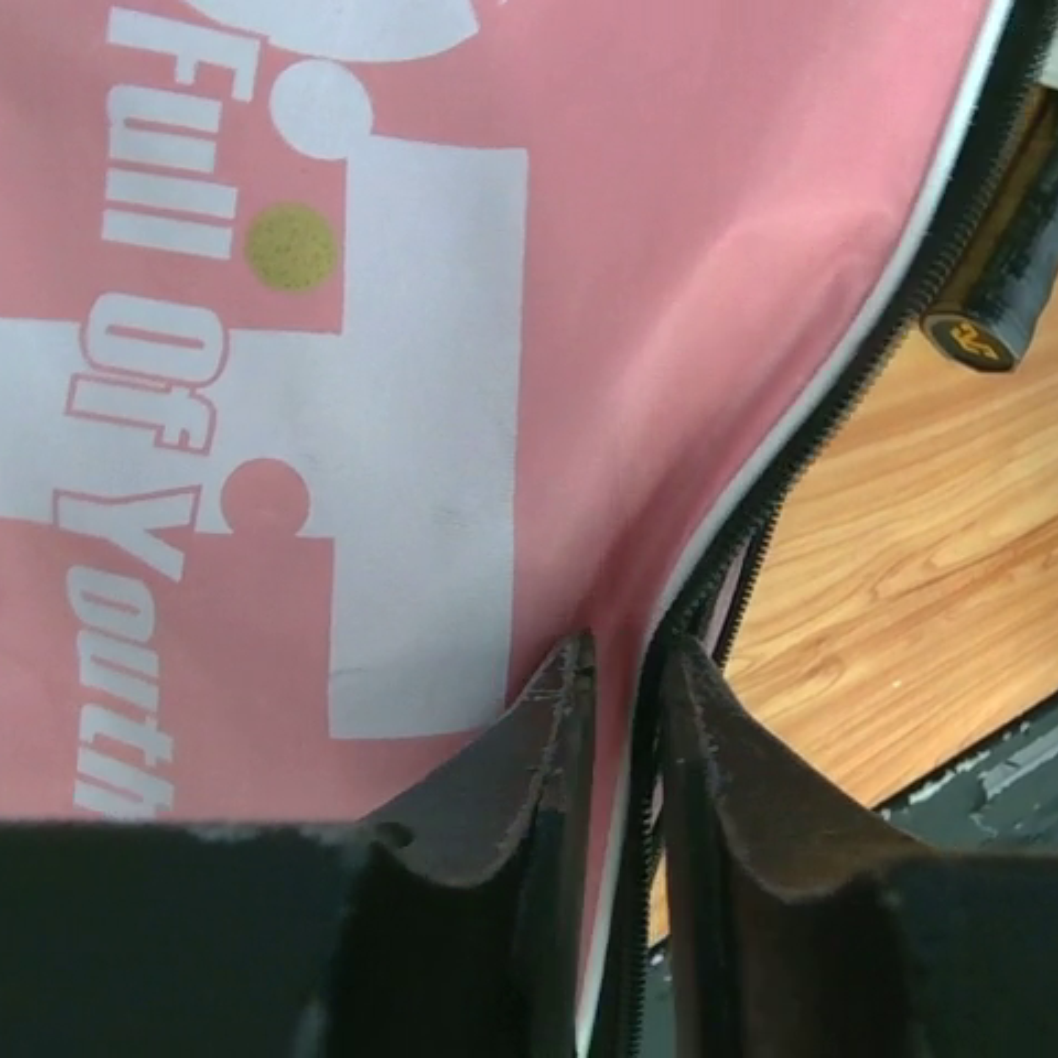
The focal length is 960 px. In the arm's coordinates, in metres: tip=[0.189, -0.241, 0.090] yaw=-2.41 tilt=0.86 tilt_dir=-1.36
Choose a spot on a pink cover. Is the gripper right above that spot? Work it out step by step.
Pink cover: pixel (329, 307)
Spot straight below the gripper: (447, 559)
Gap right in the image ≈ -0.039 m
Gap up in the image ≈ 0.051 m
Image right, in the arm's axes = (cos(yaw), sin(yaw)) = (cos(-2.41), sin(-2.41)) = (-0.744, -0.668)
Image up, in the arm's axes = (-sin(yaw), cos(yaw)) = (0.668, -0.744)
Move = gap right × image right + gap up × image up = -0.039 × (-0.744, -0.668) + 0.051 × (0.668, -0.744) = (0.063, -0.012) m
New position = tip + move = (0.189, -0.241) + (0.063, -0.012) = (0.252, -0.253) m
Length of the move = √(0.063² + (-0.012)²) = 0.064 m
Lined up (within 0.02 m)? 0.064 ≥ 0.02, so no
